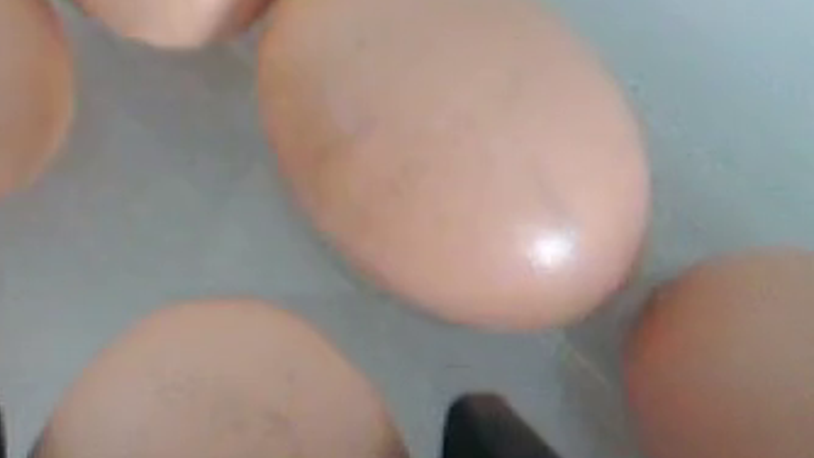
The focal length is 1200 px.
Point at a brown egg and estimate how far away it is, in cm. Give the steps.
Location: (447, 127)
Edge pixels: (341, 250), (565, 26)
Apparent span = sqrt((565 - 341)^2 + (250 - 26)^2) = 317 px
Actual span ≈ 4.0 cm
Distance = focal length * actual span / apparent span = 1200 * 4.0 / 317 = 15.1 cm
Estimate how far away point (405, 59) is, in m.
0.153
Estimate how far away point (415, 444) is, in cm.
18.4
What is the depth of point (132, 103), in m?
0.198
